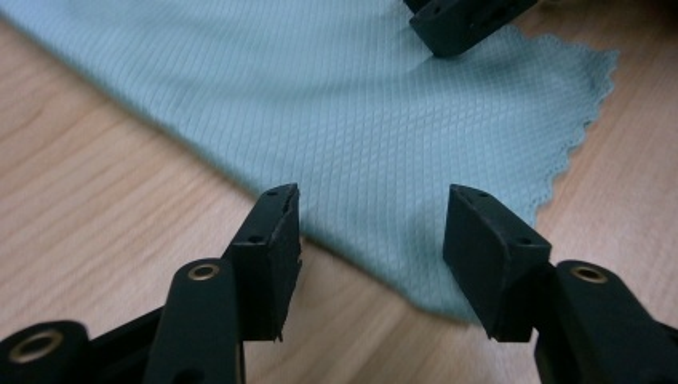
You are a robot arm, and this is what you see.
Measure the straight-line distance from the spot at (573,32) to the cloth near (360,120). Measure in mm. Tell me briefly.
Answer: Just about 114 mm.
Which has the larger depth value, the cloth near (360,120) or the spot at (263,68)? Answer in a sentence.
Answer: My answer is the spot at (263,68).
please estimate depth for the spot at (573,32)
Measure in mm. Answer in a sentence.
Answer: I'd say 154 mm.
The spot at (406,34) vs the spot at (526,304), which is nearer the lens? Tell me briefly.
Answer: The spot at (526,304), by the look of it.
